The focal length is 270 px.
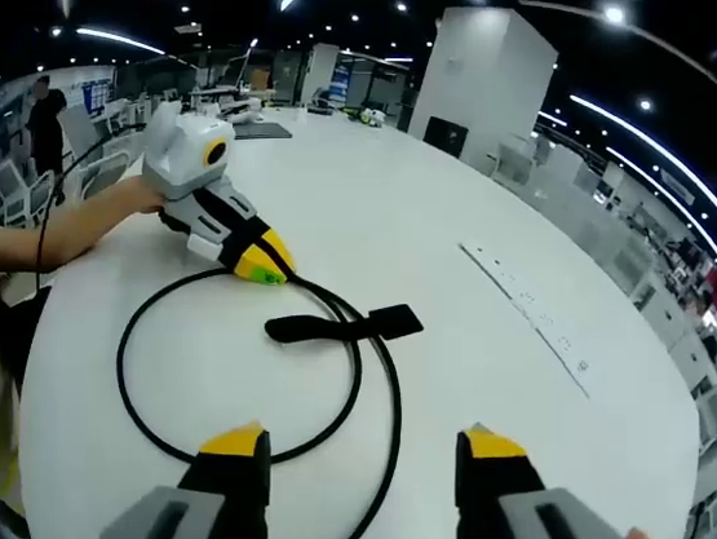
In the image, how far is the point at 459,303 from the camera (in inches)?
11.29

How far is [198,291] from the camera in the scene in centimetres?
21.9

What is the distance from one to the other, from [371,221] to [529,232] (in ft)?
1.433

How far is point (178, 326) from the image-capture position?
0.607 ft

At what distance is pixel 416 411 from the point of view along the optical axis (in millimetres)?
175

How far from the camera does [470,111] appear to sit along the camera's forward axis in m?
2.293

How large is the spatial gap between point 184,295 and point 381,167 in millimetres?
553

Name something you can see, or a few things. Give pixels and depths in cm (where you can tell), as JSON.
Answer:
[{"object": "long white strip", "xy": [525, 308], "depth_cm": 30.9}, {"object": "cable", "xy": [395, 405]}, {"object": "strap", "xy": [376, 321], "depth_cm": 23.8}]

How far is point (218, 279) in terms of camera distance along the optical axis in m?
0.236

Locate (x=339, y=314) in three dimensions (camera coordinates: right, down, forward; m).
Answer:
(-0.017, 0.039, 0.232)

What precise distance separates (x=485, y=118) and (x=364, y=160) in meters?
2.399

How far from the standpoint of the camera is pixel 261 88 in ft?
12.634

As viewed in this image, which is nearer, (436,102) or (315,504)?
(315,504)

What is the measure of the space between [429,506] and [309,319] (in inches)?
6.30

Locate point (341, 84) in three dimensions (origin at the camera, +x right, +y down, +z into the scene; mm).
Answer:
(-371, -4151, 5051)

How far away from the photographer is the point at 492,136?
2.302 metres

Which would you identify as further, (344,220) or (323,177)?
(323,177)

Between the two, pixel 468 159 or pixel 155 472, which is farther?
pixel 468 159
